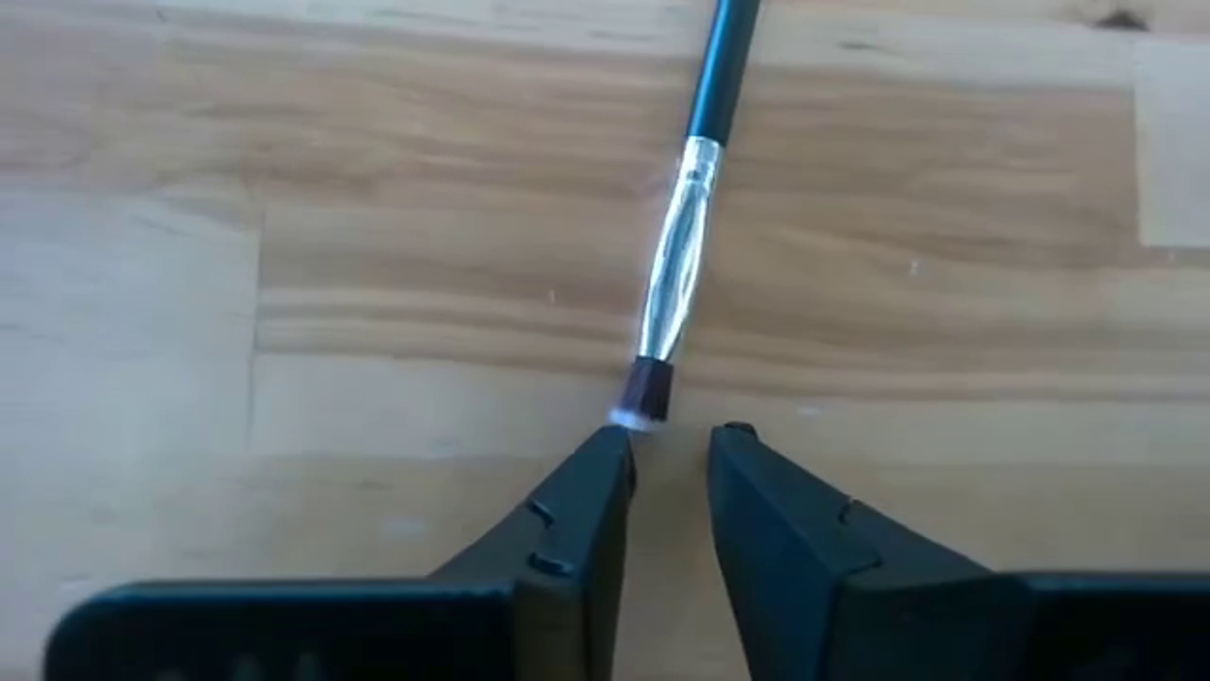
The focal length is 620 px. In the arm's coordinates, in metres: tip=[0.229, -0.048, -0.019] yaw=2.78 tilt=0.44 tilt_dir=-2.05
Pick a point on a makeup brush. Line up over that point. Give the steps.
Makeup brush: at (639, 413)
Spot straight below the gripper: (676, 447)
Error right in the image ≈ -0.007 m
Error up in the image ≈ 0.006 m
Image right, in the arm's axes = (cos(yaw), sin(yaw)) = (cos(2.78), sin(2.78)) = (-0.935, 0.354)
Image up, in the arm's axes = (-sin(yaw), cos(yaw)) = (-0.354, -0.935)
Move = error right × image right + error up × image up = -0.007 × (-0.935, 0.354) + 0.006 × (-0.354, -0.935) = (0.004, -0.008) m
Goal = tip + move = (0.229, -0.048) + (0.004, -0.008) = (0.233, -0.056) m
Length of the move = √(0.004² + (-0.008)²) = 0.009 m
Lined up to begin with (within 0.02 m)? 0.009 < 0.02, so yes
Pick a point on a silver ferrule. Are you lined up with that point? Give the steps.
Silver ferrule: at (687, 218)
Spot straight below the gripper: (676, 447)
Error right in the image ≈ 0.002 m
Error up in the image ≈ 0.042 m
Image right, in the arm's axes = (cos(yaw), sin(yaw)) = (cos(2.78), sin(2.78)) = (-0.935, 0.354)
Image up, in the arm's axes = (-sin(yaw), cos(yaw)) = (-0.354, -0.935)
Move = error right × image right + error up × image up = 0.002 × (-0.935, 0.354) + 0.042 × (-0.354, -0.935) = (-0.017, -0.039) m
Goal = tip + move = (0.229, -0.048) + (-0.017, -0.039) = (0.212, -0.087) m
Length of the move = √((-0.017)² + (-0.039)²) = 0.043 m
Lined up (within 0.02 m)? 0.043 ≥ 0.02, so no
